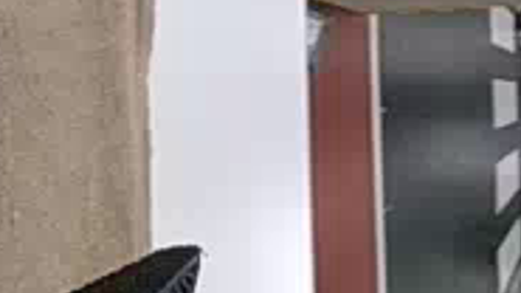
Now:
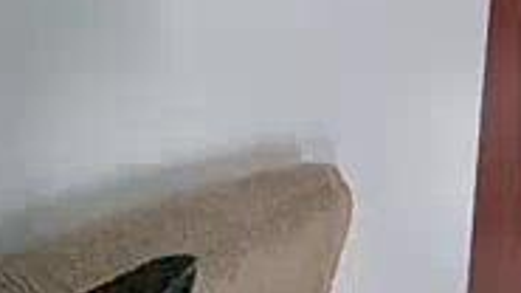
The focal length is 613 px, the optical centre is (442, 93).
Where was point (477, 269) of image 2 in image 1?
out of view
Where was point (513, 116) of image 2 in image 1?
[340, 211]
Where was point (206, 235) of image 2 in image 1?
out of view
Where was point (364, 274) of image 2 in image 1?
out of view
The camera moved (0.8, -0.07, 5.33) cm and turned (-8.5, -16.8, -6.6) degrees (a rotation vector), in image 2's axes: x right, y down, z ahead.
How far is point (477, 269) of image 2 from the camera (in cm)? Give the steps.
Same point in image 1: out of view, so can't triangulate
Estimated depth: about 267.0 cm
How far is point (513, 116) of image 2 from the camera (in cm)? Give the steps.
Same point in image 1: (340, 211)
Lens distortion: small
Without the rotation = (340, 211) rotated by (8.5, 16.8, 6.6) degrees = (514, 116)
Disparity in x = 514 - 513 = 1 px, too small to triangulate
Estimated depth: about 276.7 cm
